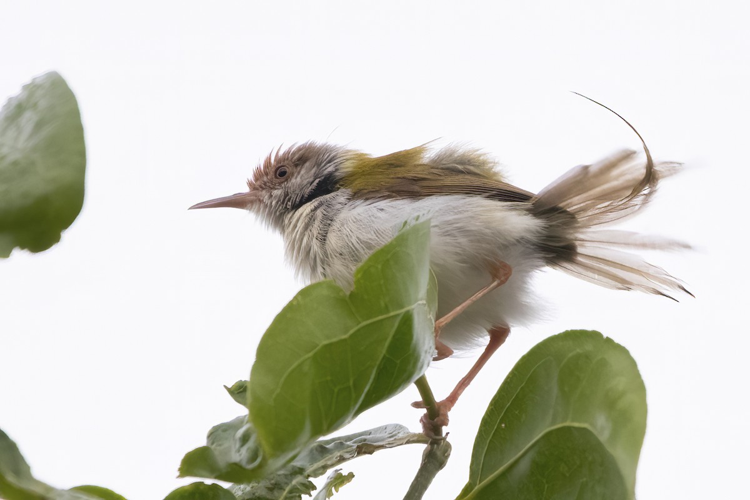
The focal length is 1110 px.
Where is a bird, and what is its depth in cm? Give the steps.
Location: (460, 227)
Edges: (194, 205), (685, 246)
Size in pixels = √((685 − 194)² + (246 − 205)²) = 493 px
Real size ≈ 11.0 cm
Depth = focal length × real size / size in pixels = 1110 × 11.0 / 493 = 24.8 cm
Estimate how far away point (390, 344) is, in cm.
16.7
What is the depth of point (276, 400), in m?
0.159
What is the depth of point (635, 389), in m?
0.174
